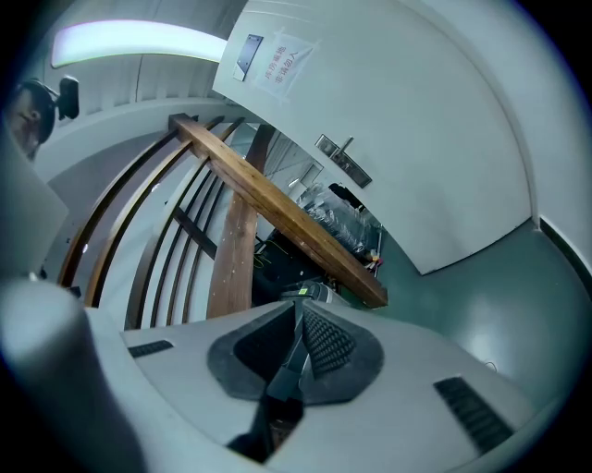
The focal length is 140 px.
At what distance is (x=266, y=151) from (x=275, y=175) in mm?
3192

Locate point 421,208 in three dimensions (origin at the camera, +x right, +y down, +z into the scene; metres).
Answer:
(0.658, -0.140, 0.593)

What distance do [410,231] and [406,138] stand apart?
51.5cm

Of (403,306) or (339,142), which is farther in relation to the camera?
(403,306)

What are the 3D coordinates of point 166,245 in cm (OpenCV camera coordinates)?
(-180.3, 14.7, 151.4)

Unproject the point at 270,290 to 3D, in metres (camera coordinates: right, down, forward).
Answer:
(-0.246, 0.513, 1.216)

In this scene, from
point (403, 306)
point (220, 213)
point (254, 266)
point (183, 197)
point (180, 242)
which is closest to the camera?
point (183, 197)

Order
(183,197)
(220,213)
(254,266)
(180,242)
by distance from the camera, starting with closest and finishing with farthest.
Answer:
(183,197)
(254,266)
(180,242)
(220,213)

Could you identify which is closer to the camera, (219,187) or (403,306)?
(403,306)

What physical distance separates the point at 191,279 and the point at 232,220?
1.427 metres

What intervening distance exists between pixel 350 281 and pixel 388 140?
2.894 ft

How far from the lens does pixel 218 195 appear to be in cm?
236.3

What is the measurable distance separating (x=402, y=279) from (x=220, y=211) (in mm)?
2693

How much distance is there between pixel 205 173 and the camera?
93.91 inches

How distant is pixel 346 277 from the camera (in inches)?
36.86

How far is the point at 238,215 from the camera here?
2.692 feet

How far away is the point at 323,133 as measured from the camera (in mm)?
605

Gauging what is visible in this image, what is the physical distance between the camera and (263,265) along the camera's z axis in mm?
1218

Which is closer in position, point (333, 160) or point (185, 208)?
point (333, 160)

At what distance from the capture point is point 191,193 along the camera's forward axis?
6.637 ft

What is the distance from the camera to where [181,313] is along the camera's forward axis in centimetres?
129.1

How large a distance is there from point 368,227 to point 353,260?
0.804 m

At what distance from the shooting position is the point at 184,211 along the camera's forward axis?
1.821 meters
